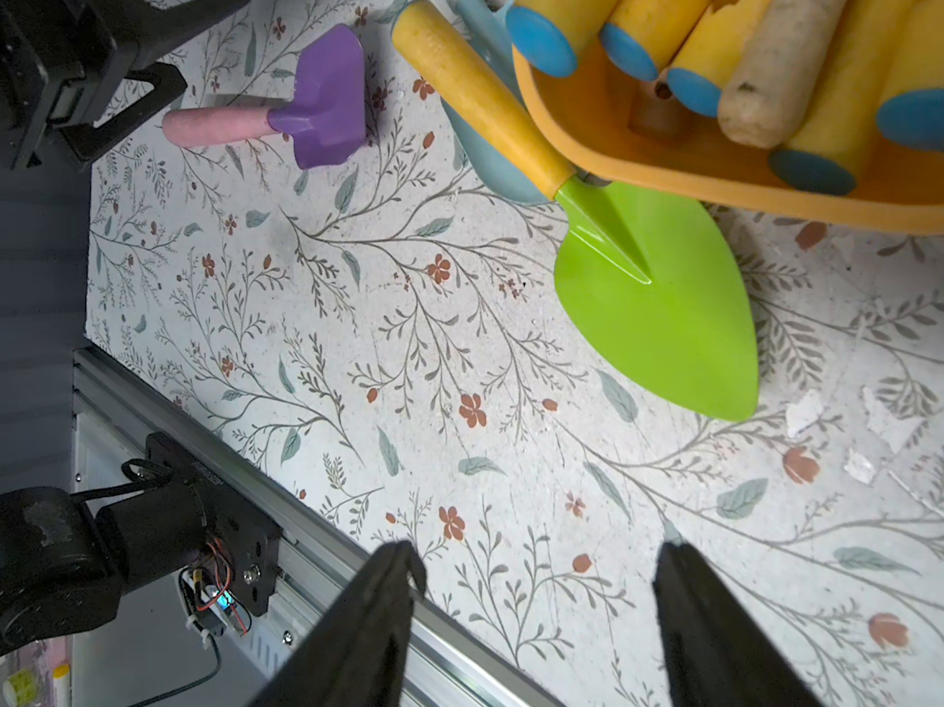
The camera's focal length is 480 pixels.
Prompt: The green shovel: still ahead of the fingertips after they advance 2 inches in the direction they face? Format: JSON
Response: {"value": true}

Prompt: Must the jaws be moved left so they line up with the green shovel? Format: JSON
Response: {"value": false}

